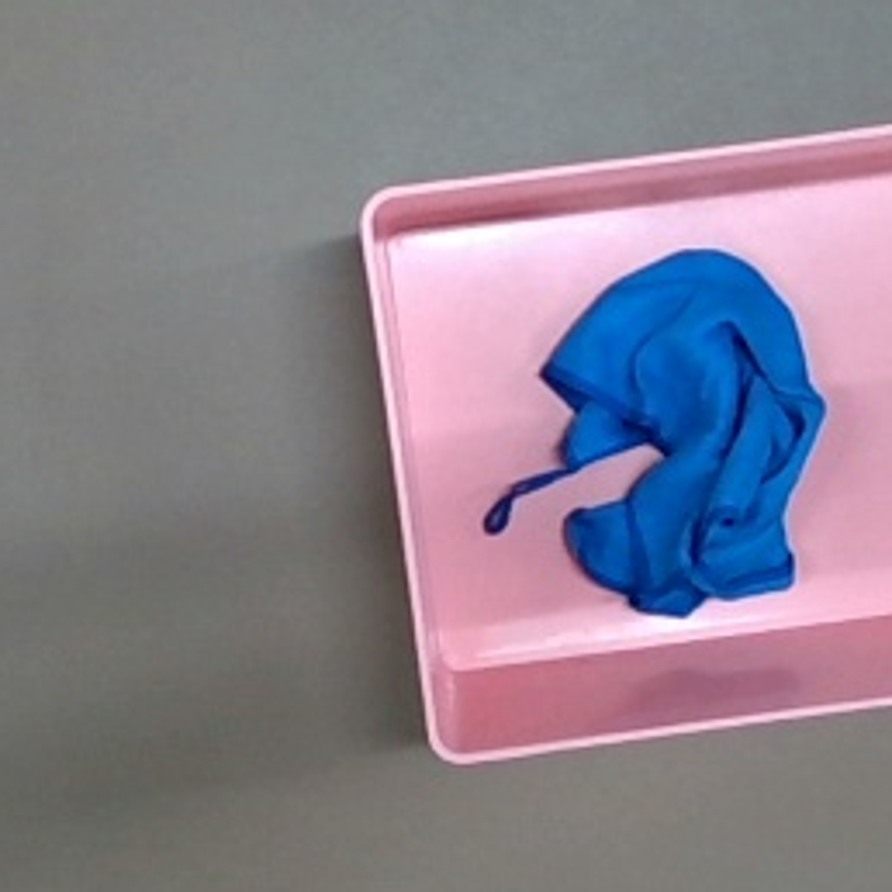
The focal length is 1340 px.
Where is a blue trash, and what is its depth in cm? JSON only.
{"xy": [682, 423], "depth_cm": 61.8}
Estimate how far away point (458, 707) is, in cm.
62.6
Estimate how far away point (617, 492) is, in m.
0.656
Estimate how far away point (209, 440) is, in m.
0.652
